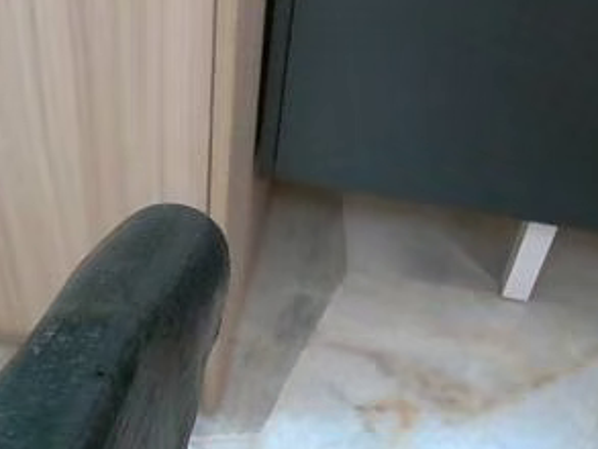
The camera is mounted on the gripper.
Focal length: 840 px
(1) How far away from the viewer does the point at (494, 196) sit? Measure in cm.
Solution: roughly 88.7 cm
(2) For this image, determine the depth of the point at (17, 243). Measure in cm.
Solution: roughly 79.3 cm
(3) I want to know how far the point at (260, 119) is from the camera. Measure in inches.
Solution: roughly 34.5 in
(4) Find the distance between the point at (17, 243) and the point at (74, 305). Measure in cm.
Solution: roughly 75.1 cm
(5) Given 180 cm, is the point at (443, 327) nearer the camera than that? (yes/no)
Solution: yes
